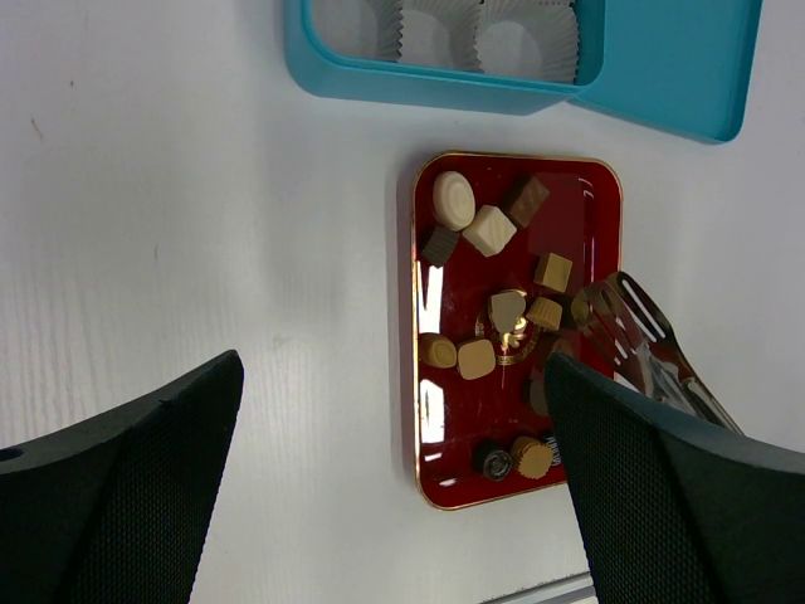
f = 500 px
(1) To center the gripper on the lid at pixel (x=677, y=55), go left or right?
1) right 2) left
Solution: 1
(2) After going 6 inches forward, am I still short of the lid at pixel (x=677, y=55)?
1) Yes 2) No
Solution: 1
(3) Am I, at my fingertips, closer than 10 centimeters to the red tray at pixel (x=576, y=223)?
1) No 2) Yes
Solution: 1
